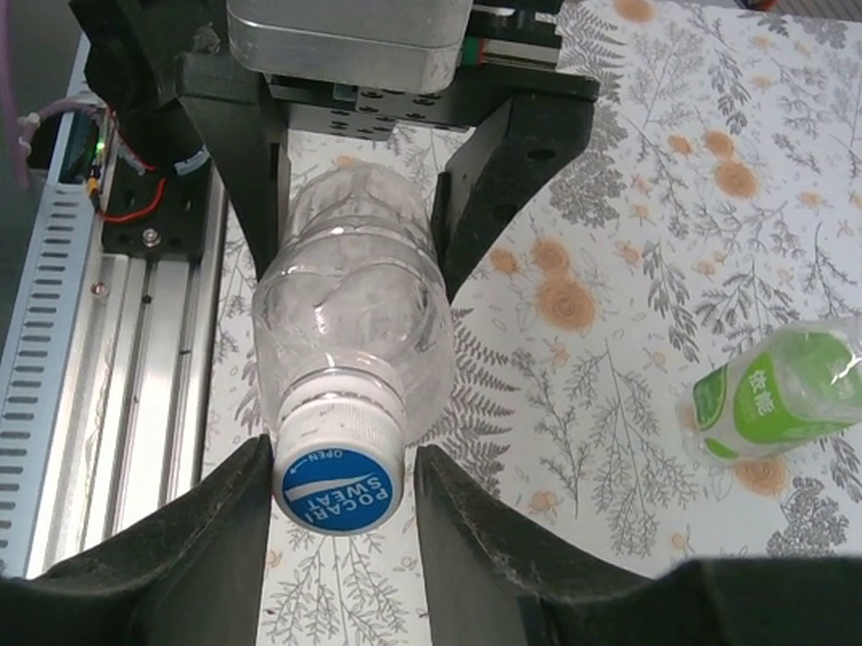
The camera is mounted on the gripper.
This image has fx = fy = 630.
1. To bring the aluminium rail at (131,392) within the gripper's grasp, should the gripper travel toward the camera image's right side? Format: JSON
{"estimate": "no"}
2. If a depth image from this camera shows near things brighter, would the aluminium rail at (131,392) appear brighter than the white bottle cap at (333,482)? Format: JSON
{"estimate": "no"}
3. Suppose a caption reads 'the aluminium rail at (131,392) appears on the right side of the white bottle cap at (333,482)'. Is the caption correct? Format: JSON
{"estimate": "no"}
